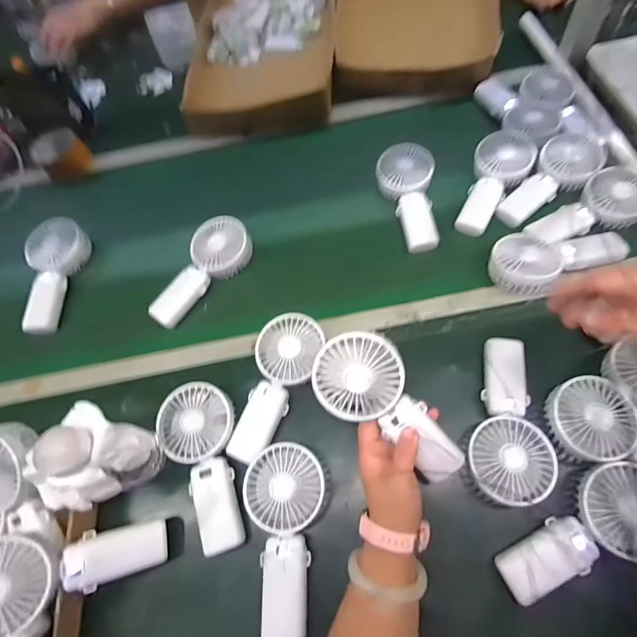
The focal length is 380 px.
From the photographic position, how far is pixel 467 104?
69.7 centimetres

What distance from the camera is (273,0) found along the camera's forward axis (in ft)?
2.700

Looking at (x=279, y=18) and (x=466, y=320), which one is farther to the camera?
(x=279, y=18)

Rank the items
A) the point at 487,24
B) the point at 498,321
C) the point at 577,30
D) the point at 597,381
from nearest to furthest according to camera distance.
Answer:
the point at 597,381 < the point at 498,321 < the point at 577,30 < the point at 487,24

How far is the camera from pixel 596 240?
0.487 meters

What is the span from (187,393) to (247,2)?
2.869ft

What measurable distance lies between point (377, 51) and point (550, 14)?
0.353 metres

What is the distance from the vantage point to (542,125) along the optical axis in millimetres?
567

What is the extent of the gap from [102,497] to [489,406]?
0.425 metres

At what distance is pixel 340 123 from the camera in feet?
2.590

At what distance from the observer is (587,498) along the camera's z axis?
36.8 cm

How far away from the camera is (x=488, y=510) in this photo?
16.11 inches

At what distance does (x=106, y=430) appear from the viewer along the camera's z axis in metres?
0.381

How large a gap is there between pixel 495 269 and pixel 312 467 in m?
0.344

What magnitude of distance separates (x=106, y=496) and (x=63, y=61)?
964mm

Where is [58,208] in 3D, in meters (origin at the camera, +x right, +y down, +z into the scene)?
(-0.460, -0.198, 0.715)

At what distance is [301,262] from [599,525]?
50.9cm

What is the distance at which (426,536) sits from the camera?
0.373m

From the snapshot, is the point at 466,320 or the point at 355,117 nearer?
the point at 466,320

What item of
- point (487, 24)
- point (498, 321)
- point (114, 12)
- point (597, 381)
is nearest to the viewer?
point (597, 381)

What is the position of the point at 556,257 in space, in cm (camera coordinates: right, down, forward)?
(32.0, -8.2, 48.5)

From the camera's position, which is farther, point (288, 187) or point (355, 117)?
point (288, 187)

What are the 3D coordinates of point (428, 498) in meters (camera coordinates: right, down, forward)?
(0.125, 0.200, 0.421)
